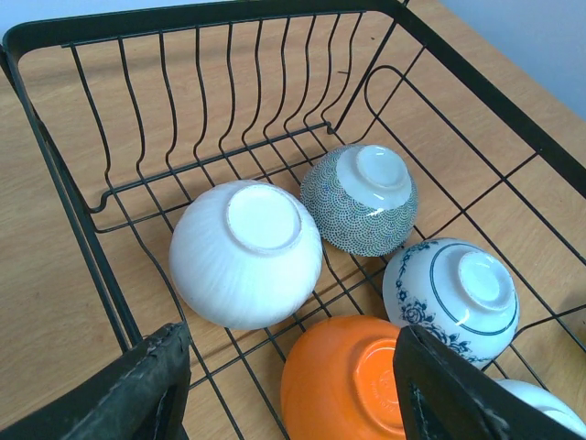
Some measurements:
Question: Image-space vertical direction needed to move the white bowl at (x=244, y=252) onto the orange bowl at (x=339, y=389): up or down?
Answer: Down

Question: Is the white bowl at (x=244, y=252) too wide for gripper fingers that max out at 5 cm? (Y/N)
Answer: Y

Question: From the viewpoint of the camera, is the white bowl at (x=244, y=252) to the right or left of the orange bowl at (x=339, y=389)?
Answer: Left

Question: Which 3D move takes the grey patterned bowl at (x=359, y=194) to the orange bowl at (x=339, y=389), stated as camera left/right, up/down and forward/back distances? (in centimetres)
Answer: 2.8 cm to the left / 12.3 cm down / 8.3 cm back

